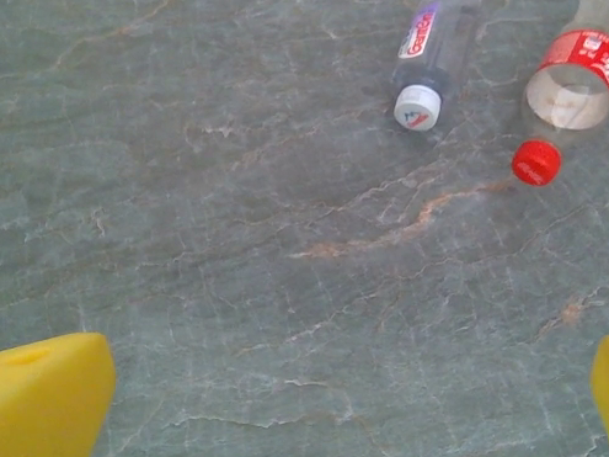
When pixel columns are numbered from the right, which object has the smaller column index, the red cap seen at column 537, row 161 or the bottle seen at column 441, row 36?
The red cap.

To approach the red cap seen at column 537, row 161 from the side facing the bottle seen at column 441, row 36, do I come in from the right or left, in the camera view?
Left.

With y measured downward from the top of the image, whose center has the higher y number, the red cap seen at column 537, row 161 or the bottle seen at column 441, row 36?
The red cap.

